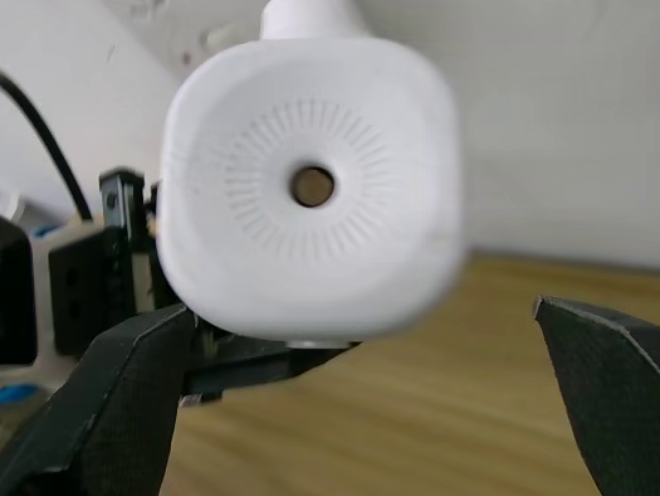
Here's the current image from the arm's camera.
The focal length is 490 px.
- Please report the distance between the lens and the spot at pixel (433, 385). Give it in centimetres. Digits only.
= 30.4
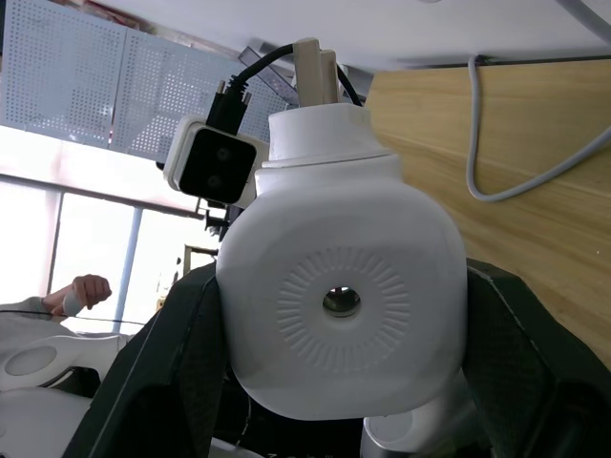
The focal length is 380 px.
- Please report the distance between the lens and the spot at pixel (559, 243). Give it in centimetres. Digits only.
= 29.9
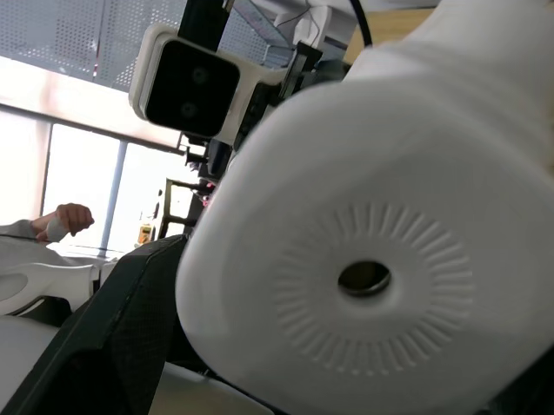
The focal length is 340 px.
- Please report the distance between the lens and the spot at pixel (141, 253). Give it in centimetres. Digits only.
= 7.7
